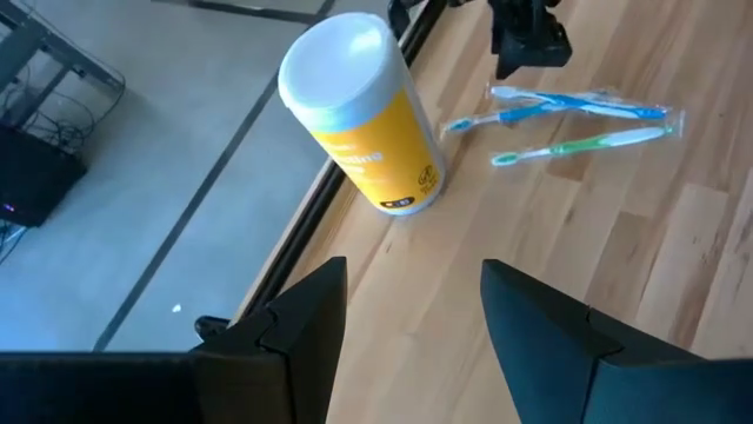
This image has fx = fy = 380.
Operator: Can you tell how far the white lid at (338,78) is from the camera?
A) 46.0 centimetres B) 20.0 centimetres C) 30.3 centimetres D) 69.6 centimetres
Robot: C
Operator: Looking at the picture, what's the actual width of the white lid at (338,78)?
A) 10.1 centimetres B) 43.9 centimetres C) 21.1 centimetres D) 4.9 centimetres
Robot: A
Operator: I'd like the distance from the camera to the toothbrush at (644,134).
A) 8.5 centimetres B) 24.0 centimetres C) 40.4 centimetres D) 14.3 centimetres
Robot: C
